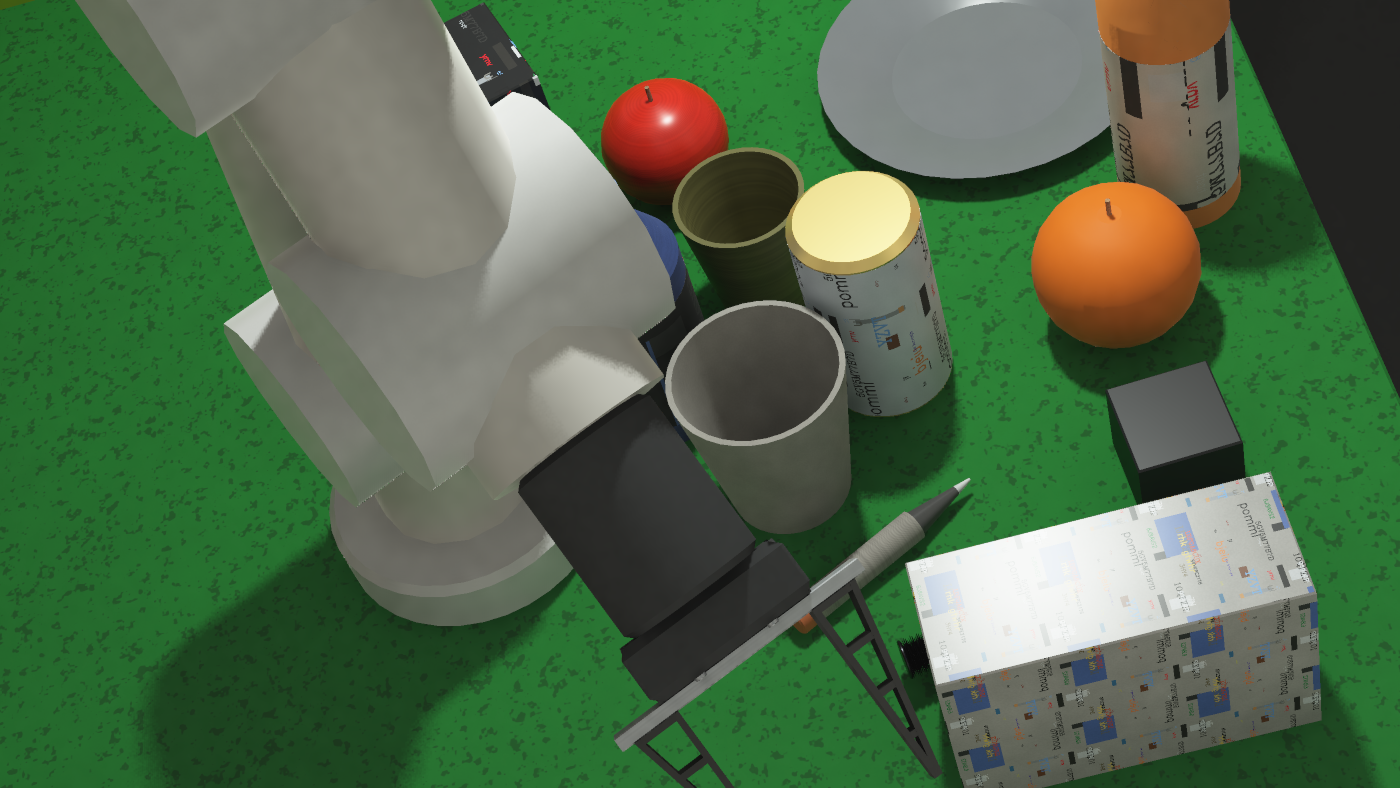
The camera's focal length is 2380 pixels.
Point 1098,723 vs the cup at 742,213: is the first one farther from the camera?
No
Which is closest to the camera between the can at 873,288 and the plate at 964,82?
The can is nearer.
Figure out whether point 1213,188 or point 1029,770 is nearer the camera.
point 1029,770
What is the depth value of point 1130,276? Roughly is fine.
Maybe 46 inches.
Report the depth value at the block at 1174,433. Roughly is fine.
Looks like 44 inches.
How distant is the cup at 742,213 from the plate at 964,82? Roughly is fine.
My estimate is 7 inches.
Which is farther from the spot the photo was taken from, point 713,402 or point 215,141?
Farther: point 713,402
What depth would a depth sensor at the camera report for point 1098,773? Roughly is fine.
Around 42 inches.
